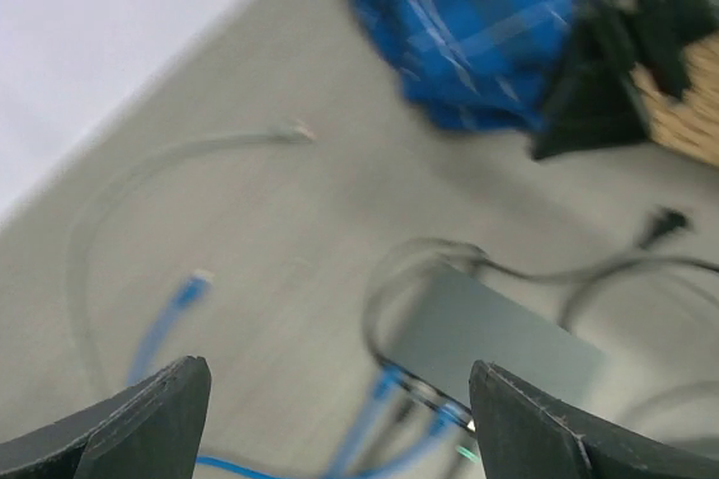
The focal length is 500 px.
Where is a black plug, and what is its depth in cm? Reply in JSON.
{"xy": [668, 222], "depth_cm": 47.0}
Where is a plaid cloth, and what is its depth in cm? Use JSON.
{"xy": [473, 60], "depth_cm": 47.3}
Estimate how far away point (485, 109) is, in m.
0.482
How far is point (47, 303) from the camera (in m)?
0.473
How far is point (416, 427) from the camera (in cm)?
43.2
